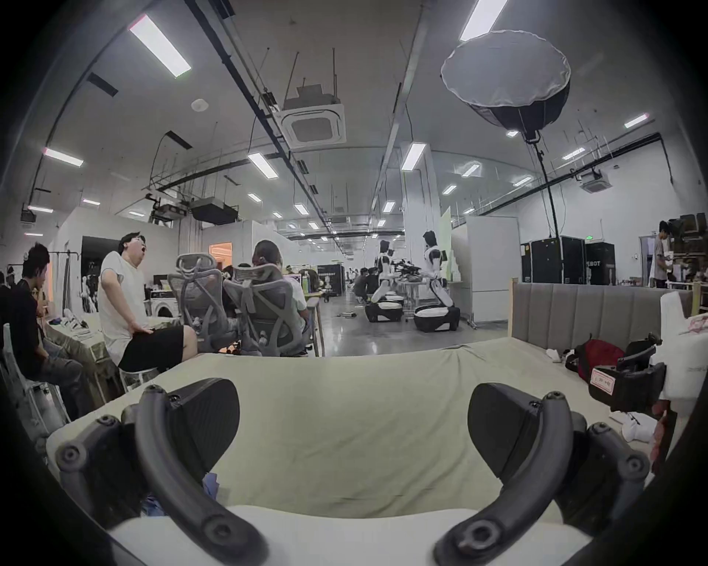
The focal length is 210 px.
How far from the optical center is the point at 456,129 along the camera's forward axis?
4.48 m

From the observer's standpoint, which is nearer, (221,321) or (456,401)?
(456,401)

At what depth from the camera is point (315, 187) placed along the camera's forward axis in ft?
24.34

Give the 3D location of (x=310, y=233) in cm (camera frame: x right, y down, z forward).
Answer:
(-175.2, -199.4, 807.0)

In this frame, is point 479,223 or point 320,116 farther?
point 479,223

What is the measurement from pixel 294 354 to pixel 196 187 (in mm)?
7534

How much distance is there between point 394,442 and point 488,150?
26.400 feet

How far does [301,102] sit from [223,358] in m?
3.28

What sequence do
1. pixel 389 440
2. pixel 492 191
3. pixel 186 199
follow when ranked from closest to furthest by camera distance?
pixel 389 440, pixel 186 199, pixel 492 191

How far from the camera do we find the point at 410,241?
597.6 cm

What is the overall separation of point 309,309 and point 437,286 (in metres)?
2.23

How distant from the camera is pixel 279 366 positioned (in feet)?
3.13

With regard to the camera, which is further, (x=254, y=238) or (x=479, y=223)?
(x=254, y=238)

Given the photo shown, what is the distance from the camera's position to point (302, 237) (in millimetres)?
7905

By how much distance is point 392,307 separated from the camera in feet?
12.69

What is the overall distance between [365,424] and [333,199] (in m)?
8.41

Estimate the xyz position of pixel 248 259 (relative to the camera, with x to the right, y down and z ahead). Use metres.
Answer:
(-3.501, -0.782, 6.354)

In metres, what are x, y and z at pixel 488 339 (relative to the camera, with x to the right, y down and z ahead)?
(1.800, 0.748, 2.397)

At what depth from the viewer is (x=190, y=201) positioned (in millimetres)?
5311

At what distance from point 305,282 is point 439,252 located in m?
2.00

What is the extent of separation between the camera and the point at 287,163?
13.572 feet

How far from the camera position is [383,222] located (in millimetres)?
7776

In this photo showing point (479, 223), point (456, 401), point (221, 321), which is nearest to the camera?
point (456, 401)
